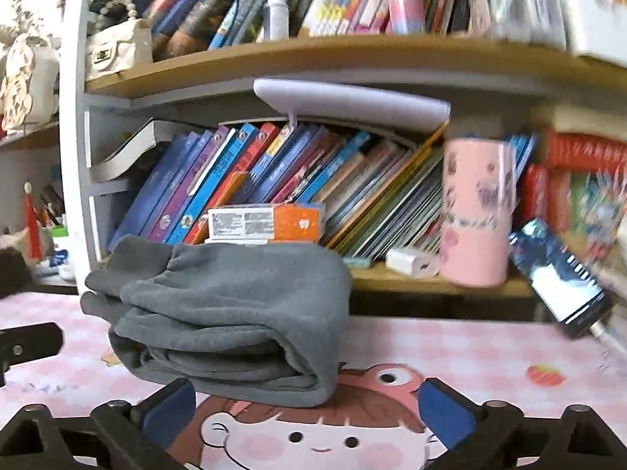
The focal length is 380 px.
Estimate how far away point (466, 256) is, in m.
0.394
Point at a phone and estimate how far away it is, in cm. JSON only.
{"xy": [558, 279], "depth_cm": 37.6}
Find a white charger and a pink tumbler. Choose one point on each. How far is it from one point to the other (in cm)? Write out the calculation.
White charger: at (412, 264), depth ≈ 42.7 cm
Pink tumbler: at (476, 213), depth ≈ 37.5 cm
Offset across the image ≈ 8.0 cm
Depth offset = 42.7 - 37.5 = 5.2 cm
Distance = √(offset across the image² + depth offset²) = √(8.0² + 5.2²) = 9.5 cm
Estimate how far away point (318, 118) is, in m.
0.457
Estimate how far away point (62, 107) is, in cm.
44.0
